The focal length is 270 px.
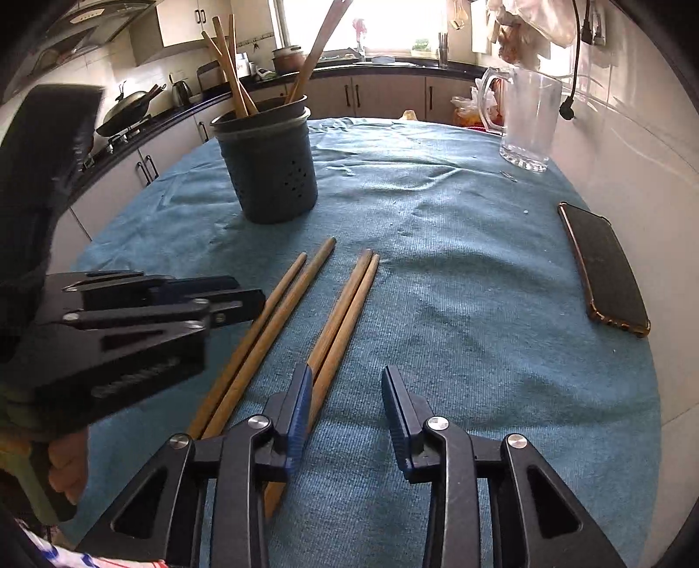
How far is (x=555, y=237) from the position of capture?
0.19 m

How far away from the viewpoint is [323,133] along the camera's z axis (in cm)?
37.9

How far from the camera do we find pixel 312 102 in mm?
1140

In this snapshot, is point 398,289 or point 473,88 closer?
point 398,289

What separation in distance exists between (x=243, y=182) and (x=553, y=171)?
42.3cm

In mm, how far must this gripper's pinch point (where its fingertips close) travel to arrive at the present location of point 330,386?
12

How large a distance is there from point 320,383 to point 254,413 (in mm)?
39

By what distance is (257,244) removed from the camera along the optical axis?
21.1 cm

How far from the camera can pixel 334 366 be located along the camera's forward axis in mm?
138

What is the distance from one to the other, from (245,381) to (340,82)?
1449 millimetres

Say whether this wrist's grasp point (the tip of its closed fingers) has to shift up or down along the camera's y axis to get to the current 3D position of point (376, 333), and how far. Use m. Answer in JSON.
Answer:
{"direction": "up", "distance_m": 0.019}

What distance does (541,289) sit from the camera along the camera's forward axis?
157 millimetres

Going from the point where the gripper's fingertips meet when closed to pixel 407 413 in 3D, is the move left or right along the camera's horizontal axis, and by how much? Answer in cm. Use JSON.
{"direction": "right", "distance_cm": 2.0}

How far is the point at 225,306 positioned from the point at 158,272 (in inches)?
5.63

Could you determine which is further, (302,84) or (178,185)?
(178,185)

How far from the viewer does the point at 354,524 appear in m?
0.09

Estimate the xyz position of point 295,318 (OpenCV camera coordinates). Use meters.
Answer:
(-0.030, 0.010, 0.162)

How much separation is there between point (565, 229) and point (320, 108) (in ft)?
4.62

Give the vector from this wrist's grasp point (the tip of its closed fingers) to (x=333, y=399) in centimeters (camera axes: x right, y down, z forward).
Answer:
(-0.7, 1.2, 0.1)

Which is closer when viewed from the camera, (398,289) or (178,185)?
(398,289)

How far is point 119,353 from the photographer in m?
0.06

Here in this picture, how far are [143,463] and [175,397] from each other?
5.1 centimetres

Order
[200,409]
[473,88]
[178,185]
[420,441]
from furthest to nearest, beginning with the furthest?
[473,88]
[178,185]
[200,409]
[420,441]

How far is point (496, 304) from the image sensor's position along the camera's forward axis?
0.15 m

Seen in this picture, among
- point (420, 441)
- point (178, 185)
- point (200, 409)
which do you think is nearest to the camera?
point (420, 441)

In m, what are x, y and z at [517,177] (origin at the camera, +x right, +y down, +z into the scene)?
(0.214, -0.155, 0.258)

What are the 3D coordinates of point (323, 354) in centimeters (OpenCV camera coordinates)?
(-1.1, 2.8, 14.2)
